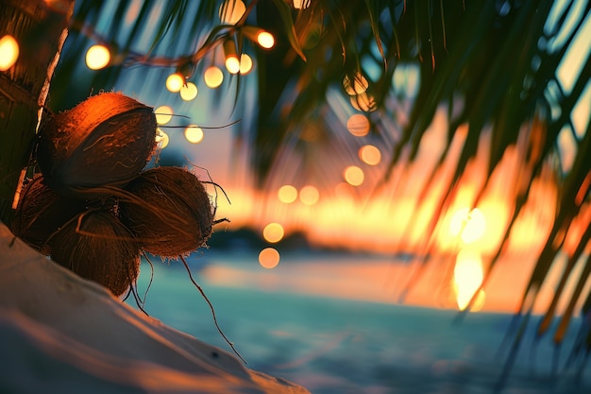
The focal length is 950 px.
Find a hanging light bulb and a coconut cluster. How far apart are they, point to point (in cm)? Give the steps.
Hanging light bulb: pixel (231, 57), depth ≈ 122.1 cm
Coconut cluster: pixel (109, 195), depth ≈ 94.5 cm
Offset in the image plane ≈ 20.6 cm
Depth offset = 122.1 − 94.5 = 27.6 cm
Total distance = √(offset in the image plane² + depth offset²) = √(20.6² + 27.6²) = 34.4 cm
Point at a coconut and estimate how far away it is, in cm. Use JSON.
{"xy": [95, 145], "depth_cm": 91.5}
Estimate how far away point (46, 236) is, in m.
0.978
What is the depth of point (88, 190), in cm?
92.4
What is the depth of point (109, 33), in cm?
113.1
